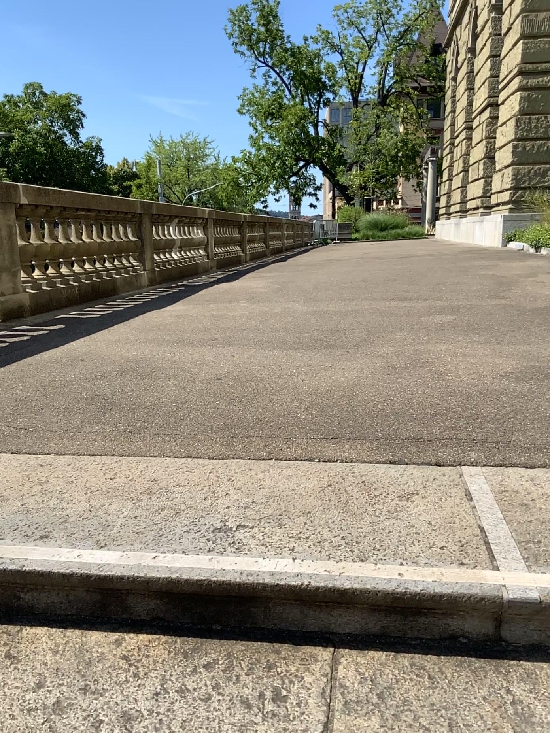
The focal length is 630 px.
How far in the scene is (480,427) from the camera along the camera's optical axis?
6.93 ft

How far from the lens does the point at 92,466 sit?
186 centimetres

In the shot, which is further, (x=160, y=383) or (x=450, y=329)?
(x=450, y=329)

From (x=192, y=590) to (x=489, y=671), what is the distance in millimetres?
605

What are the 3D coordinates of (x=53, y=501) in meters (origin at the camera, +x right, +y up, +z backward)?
(-0.57, -0.35, -1.62)

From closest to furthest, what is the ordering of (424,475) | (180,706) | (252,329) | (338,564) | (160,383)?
(180,706) < (338,564) < (424,475) < (160,383) < (252,329)

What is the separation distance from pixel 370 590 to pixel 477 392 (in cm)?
149

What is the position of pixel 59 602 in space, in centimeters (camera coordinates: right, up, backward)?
(-48, -52, -140)

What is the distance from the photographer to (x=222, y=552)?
1.36 metres

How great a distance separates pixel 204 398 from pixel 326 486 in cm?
100

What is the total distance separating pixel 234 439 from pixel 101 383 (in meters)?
1.09

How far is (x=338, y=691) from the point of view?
3.78ft

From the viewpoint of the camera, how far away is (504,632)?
126 cm

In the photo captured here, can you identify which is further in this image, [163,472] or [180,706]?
[163,472]

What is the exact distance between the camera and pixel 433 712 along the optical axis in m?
1.10

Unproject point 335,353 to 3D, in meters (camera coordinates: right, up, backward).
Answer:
(0.33, 0.07, -3.42)

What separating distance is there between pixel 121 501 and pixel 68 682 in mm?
491

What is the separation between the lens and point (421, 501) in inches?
62.3

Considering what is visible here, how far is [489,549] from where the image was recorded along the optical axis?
1.34 meters

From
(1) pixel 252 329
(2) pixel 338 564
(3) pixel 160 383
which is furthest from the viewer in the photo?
(1) pixel 252 329

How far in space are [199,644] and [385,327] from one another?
10.3 feet

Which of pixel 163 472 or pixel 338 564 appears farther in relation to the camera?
pixel 163 472

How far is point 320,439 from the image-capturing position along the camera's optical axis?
6.59 ft
